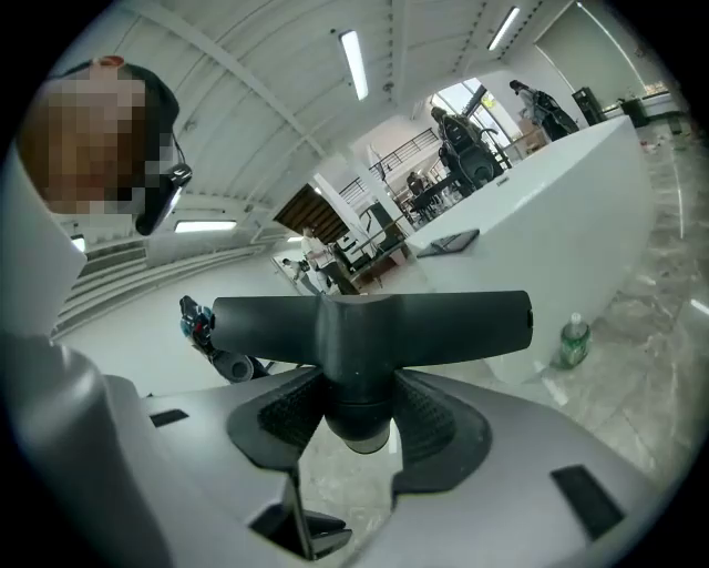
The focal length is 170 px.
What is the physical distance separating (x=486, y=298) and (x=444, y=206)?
3.727 metres

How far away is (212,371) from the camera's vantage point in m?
2.143

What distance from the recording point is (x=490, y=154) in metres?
1.014

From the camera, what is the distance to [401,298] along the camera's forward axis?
110mm

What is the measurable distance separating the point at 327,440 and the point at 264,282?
4.415 metres

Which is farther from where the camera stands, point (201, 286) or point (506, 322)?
point (201, 286)

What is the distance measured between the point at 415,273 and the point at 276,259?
14.605ft

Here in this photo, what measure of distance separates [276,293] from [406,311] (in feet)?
16.352

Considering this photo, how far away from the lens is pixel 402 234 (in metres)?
3.425

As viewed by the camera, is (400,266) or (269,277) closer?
(400,266)

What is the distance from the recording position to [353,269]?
4.280 m

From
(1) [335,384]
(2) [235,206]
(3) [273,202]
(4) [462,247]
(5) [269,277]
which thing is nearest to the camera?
(1) [335,384]

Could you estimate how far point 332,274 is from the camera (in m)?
2.743

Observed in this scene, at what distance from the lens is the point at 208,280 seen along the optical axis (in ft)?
9.717

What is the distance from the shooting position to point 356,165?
2.882 m

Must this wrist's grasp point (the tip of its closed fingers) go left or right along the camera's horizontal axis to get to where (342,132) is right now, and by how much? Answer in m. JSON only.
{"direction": "left", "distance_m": 0.278}

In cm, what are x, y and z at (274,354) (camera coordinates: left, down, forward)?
(6.4, 5.2, 11.6)

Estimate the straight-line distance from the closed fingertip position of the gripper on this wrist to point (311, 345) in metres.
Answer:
0.029

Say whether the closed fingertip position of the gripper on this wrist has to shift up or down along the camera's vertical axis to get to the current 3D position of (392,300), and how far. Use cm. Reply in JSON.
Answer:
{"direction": "up", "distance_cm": 4.4}

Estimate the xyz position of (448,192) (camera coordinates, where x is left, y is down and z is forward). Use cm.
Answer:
(-181.5, -189.0, 286.9)

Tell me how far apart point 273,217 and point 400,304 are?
4.340 metres

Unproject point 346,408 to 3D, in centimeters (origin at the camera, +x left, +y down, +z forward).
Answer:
(0.8, 8.2, 9.8)

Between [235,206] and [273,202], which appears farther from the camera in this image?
[273,202]

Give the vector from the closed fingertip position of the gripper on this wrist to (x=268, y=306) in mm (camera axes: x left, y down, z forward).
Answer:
(61, -38, 13)

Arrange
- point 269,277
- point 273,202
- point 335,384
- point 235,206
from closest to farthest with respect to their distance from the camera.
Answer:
point 335,384 < point 235,206 < point 273,202 < point 269,277

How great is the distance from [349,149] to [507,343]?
380.8cm

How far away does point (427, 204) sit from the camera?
116.25 inches
